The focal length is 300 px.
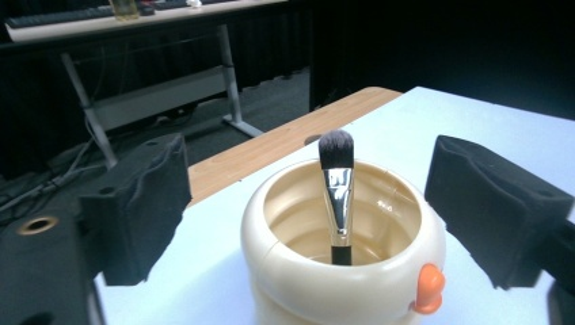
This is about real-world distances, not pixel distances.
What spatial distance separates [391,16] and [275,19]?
158.5 cm

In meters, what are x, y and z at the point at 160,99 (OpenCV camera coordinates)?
(-0.672, -0.335, 1.554)

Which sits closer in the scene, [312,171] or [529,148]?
[312,171]

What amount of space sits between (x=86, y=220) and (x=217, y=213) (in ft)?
0.748

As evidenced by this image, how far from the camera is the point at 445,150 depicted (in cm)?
9.1

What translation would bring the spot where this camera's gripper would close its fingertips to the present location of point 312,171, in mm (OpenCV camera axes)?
(6, 3, 75)

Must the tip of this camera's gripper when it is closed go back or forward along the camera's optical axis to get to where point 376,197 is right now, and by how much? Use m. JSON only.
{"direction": "forward", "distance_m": 0.074}

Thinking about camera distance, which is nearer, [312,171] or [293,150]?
[312,171]

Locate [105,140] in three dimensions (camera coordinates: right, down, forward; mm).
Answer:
(-848, -105, 1360)

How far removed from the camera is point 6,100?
45.62 inches

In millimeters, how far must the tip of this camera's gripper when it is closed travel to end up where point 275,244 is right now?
41

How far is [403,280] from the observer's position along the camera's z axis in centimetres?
11.7

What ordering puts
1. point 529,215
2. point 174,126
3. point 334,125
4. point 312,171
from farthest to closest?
1. point 174,126
2. point 334,125
3. point 312,171
4. point 529,215

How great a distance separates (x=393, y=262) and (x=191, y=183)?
0.292m

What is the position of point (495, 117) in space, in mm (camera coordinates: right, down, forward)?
(306, -67, 429)

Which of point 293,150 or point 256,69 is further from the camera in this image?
point 256,69

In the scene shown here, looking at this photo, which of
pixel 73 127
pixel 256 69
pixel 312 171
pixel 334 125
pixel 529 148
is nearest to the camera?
pixel 312 171

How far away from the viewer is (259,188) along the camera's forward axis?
16.4 cm

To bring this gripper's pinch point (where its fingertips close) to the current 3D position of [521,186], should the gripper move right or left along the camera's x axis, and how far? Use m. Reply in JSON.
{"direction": "right", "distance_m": 0.044}

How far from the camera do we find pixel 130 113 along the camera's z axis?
4.837 feet

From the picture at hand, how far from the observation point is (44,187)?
52.77 inches

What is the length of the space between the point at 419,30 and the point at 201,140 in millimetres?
1308

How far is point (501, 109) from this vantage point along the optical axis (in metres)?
0.449

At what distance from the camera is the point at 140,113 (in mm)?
1509

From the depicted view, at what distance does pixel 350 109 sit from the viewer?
529 millimetres

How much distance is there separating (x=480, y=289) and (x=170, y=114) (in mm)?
2075

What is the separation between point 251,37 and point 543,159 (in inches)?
86.17
